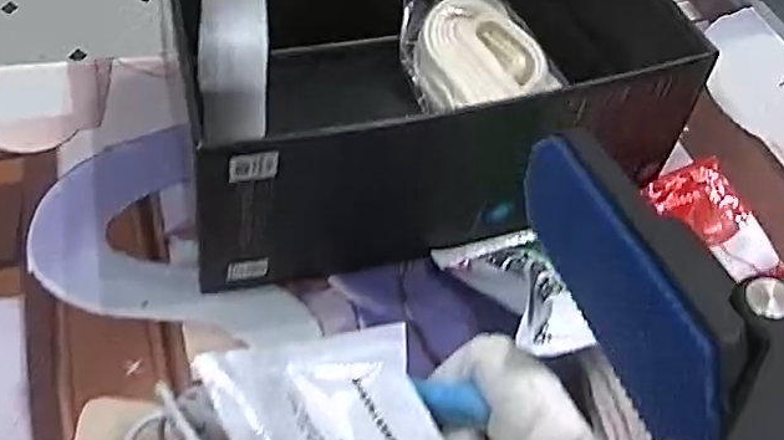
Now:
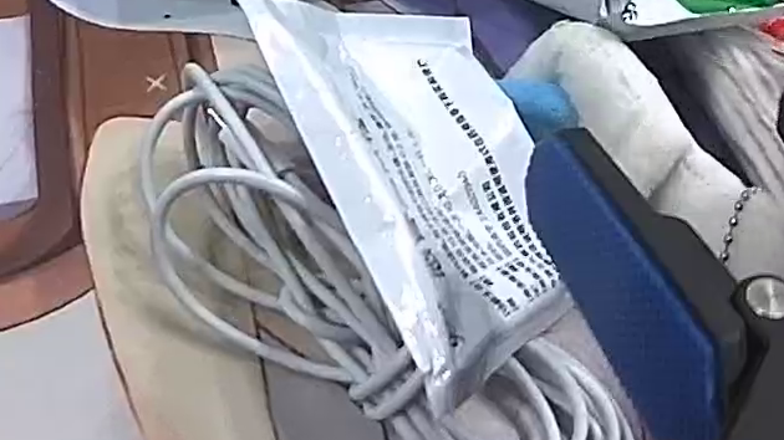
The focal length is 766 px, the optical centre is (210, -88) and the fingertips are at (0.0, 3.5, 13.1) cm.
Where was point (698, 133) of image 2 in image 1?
[592, 423]
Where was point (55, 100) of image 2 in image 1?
[47, 377]
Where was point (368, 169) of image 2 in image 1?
out of view
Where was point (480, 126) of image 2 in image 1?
[401, 434]
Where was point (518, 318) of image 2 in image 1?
out of view
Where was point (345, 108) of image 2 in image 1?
out of view
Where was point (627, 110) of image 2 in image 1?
[533, 407]
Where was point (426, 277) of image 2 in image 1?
out of view
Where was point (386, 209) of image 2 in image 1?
out of view
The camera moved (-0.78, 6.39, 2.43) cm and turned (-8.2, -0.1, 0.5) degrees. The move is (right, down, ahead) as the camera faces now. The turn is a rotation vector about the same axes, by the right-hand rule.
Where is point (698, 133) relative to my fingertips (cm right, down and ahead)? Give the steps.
In image 1: (592, 423)
Lens distortion: too large to triangulate
Depth by eye ≈ 16.3 cm
Right of the camera ≈ 12.7 cm
Down from the camera ≈ 5.7 cm
Offset = (right, down, depth) - fingertips = (12.7, 5.7, 16.3) - (0.0, 3.5, 13.1) = (12.7, 2.2, 3.2) cm
Between the fingers? no
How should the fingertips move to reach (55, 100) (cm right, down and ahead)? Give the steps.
In image 1: (47, 377)
Lens distortion: too large to triangulate
Depth by eye ≈ 19.2 cm
Right of the camera ≈ -4.0 cm
Down from the camera ≈ 4.9 cm
Offset = (right, down, depth) - fingertips = (-4.0, 4.9, 19.2) - (0.0, 3.5, 13.1) = (-4.0, 1.4, 6.1) cm
Between the fingers? no
